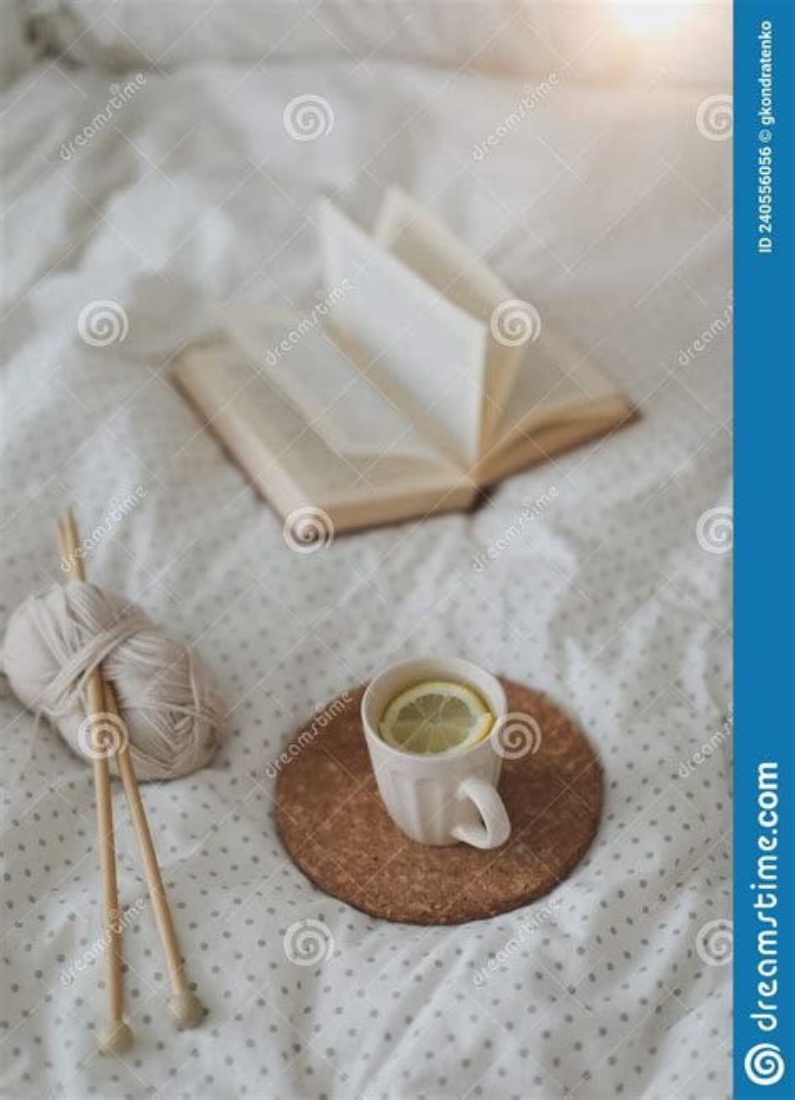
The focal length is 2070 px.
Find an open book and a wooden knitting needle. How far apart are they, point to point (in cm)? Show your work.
Open book: at (393, 378), depth ≈ 141.5 cm
Wooden knitting needle: at (108, 850), depth ≈ 109.9 cm
Difference across the image ≈ 31.6 cm
Depth difference = 141.5 - 109.9 = 31.6 cm
Distance = √(difference across the image² + depth difference²) = √(31.6² + 31.6²) = 44.7 cm
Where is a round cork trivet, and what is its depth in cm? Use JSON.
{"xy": [428, 872], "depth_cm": 111.6}
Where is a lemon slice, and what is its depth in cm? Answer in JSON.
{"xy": [435, 718], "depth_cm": 112.0}
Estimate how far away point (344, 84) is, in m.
1.598
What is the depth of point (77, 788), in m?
1.161
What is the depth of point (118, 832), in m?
1.136
